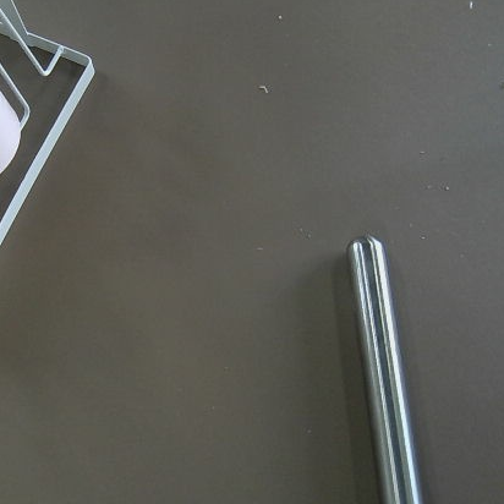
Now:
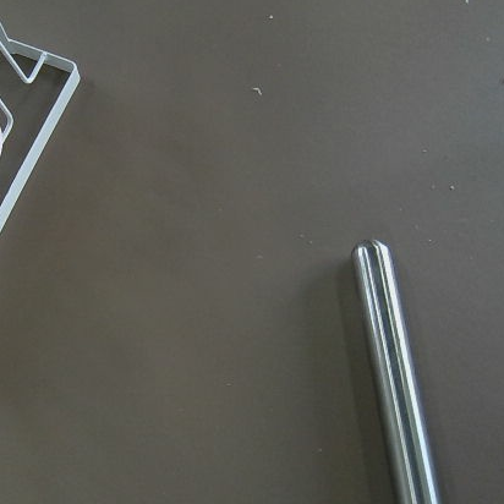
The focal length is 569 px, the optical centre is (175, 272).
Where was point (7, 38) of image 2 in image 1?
[26, 31]
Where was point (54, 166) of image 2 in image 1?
[67, 156]
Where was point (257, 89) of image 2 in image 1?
[264, 88]
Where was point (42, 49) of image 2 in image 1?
[59, 43]
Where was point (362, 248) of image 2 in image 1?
[357, 244]
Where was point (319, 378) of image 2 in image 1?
[311, 365]
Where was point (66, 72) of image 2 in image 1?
[81, 66]
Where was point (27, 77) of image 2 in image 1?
[44, 70]
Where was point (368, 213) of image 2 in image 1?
[365, 210]
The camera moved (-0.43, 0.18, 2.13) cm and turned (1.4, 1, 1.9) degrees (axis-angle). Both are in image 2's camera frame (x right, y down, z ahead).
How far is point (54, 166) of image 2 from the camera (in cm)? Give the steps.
Same point in image 1: (67, 156)
Lens distortion: small
Corrected for the turn = (67, 156) rotated by (-1.4, -1, -1.9) degrees = (54, 174)
Shift in y = 174 − 166 = 8 px, too small to triangulate
Estimated depth ≈ 39.7 cm
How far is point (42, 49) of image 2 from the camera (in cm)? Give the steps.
Same point in image 1: (59, 43)
Lens distortion: small
Corrected for the turn = (59, 43) rotated by (-1.4, -1, -1.9) degrees = (42, 62)
Shift in y = 62 − 49 = 13 px
Pixels from centre = 62 − 272 = -210 px
Depth = (focal length × move down − pixels from centre × move ahead) / shift = (569 × 0.18 − (-210) × 2.13) / 13 = (102.42 − (-447.3)) / 13 = 549.72 / 13 = 42.3 cm
